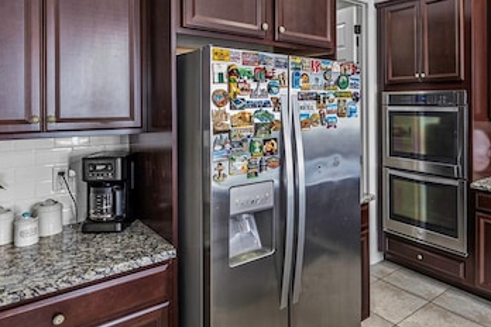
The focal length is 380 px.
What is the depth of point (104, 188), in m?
1.849
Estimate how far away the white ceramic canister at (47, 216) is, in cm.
177.9
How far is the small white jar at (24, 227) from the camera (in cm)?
165.8
